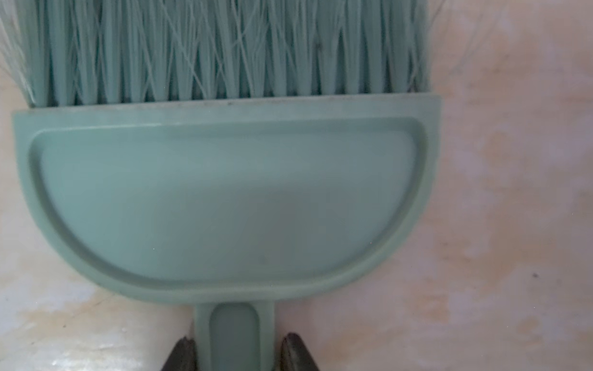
Input: Along the viewing direction, how far away is the spot at x=132, y=328? Tell me briefly.
Output: It's 9.2 cm away.
Input: Check if the spot at x=68, y=301 is closer to camera than the spot at x=456, y=252. Answer yes or no.
Output: yes
Input: How far is the spot at x=233, y=99 from me, looking through this camera? Tell me briefly.
Output: It's roughly 8.9 cm from the lens.
